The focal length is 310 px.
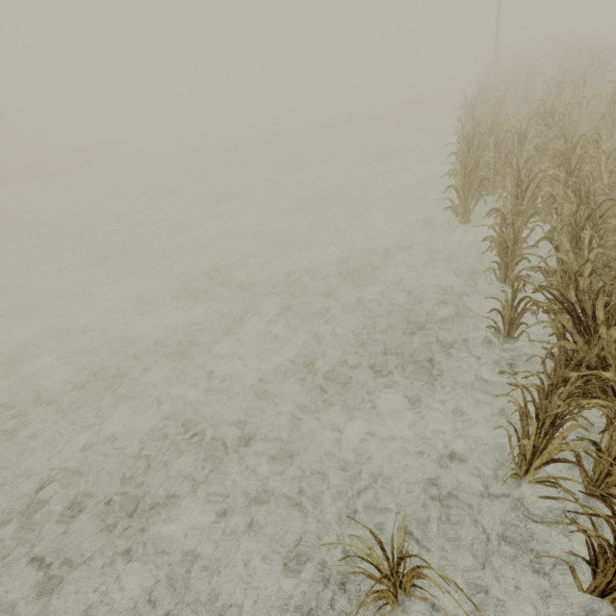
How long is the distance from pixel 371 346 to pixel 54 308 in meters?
9.23

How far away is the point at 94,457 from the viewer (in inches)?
177

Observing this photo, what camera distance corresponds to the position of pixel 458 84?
29.8 m

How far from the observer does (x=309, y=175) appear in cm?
1492

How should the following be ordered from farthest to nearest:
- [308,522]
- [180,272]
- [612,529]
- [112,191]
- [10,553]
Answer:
[112,191] → [180,272] → [10,553] → [308,522] → [612,529]

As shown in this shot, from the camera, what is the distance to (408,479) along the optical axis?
3359mm

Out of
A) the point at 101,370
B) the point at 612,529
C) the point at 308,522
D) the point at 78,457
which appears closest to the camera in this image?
the point at 612,529

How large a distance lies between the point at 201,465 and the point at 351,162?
49.1 feet

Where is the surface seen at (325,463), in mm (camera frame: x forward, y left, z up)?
(3703, -214, -1869)

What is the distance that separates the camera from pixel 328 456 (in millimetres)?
3760

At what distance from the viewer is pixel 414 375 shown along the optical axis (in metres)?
4.42

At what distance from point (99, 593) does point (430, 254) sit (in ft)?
24.3

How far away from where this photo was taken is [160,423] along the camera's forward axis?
15.6 feet

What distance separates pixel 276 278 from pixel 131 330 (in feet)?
11.7

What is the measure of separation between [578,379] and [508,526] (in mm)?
1526

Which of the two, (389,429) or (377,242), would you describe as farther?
(377,242)

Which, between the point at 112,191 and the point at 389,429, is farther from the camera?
the point at 112,191

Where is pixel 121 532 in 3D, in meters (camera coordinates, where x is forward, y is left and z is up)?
(3.57, 2.16, -2.61)

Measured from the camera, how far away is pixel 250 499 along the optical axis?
357 cm

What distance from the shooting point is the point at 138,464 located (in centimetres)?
425

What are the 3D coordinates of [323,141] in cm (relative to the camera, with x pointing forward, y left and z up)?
(2141, -110, 1154)

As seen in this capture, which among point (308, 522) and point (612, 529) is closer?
point (612, 529)
